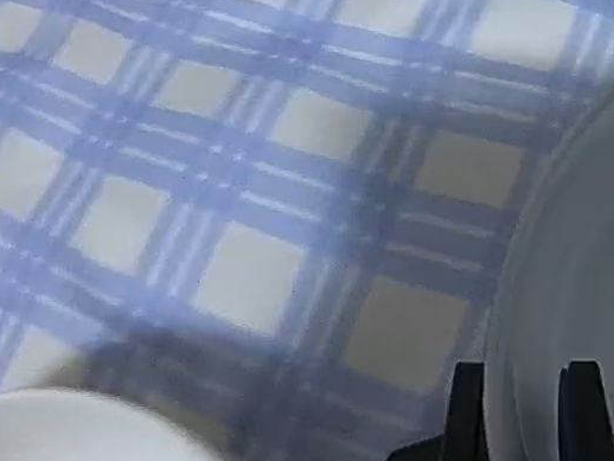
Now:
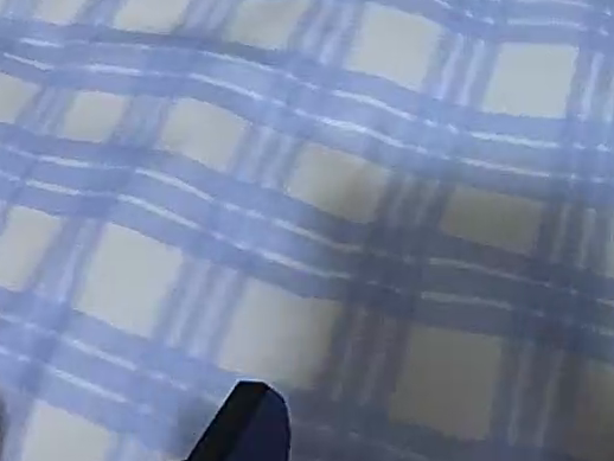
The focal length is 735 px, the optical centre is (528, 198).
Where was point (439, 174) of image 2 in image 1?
out of view
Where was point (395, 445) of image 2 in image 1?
out of view
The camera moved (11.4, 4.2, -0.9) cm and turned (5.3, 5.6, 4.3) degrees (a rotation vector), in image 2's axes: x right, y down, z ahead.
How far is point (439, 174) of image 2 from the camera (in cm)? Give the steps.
Same point in image 1: out of view, so can't triangulate
Depth ≈ 22.8 cm
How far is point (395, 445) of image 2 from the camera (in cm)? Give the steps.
Same point in image 1: out of view, so can't triangulate
Depth ≈ 18.3 cm
